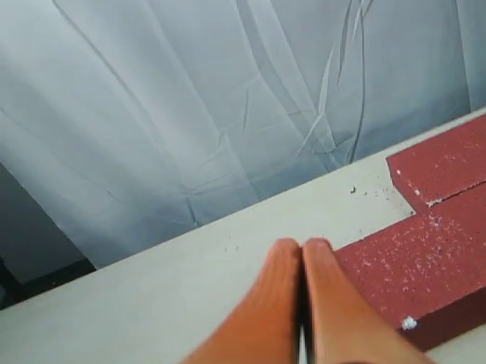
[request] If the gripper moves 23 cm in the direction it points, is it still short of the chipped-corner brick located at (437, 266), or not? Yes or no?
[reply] yes
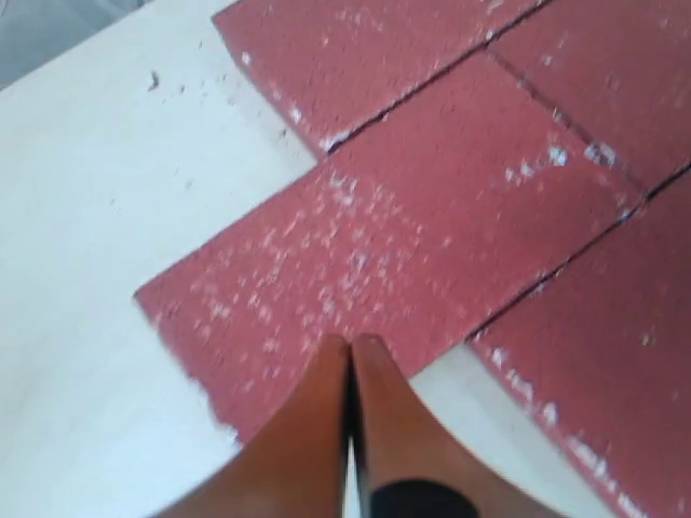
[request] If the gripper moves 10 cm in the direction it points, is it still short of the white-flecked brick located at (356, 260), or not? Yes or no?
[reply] yes
